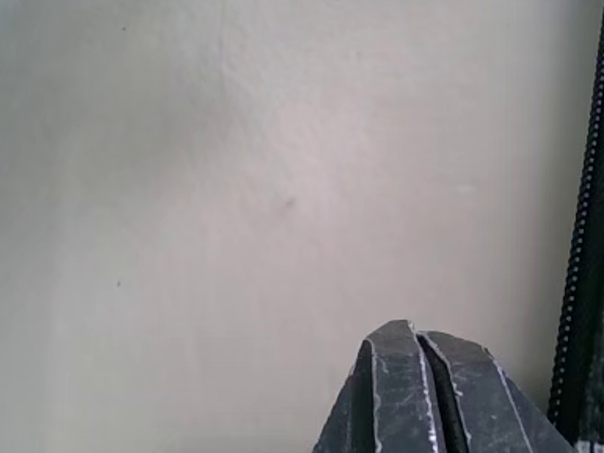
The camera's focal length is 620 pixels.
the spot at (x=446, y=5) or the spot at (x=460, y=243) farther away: spot at (x=446, y=5)
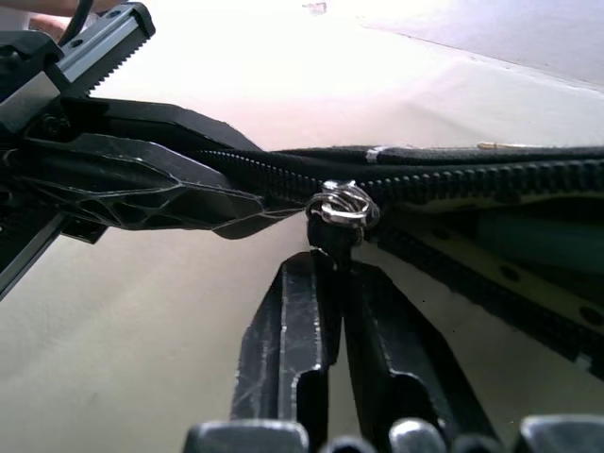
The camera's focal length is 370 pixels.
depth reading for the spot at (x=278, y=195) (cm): 9.4
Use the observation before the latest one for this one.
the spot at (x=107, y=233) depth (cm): 17.1
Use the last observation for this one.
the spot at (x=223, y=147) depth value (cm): 10.1
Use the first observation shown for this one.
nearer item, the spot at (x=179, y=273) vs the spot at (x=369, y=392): spot at (x=369, y=392)
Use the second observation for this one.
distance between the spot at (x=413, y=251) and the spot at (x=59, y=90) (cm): 10.7
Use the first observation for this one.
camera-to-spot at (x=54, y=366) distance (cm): 16.0
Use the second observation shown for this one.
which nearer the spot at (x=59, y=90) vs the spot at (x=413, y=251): spot at (x=413, y=251)
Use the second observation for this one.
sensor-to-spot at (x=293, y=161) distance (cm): 8.8
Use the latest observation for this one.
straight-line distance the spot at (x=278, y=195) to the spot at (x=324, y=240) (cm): 1.8
